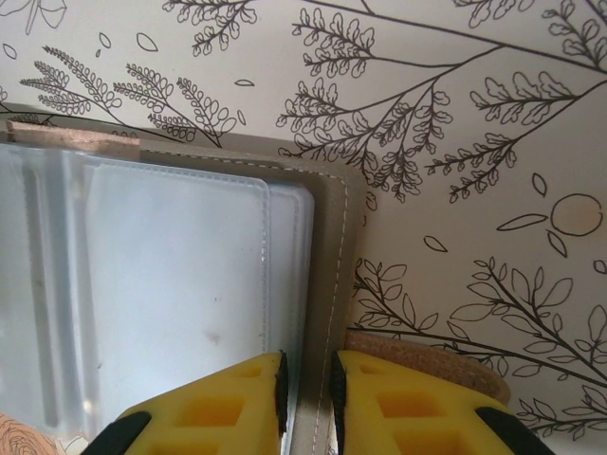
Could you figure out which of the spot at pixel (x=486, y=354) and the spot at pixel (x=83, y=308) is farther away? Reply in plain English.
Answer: The spot at pixel (x=83, y=308), it's more distant.
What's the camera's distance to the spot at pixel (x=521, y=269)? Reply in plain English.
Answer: Somewhere near 79 millimeters.
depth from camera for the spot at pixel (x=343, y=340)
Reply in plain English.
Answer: Close to 90 millimeters.
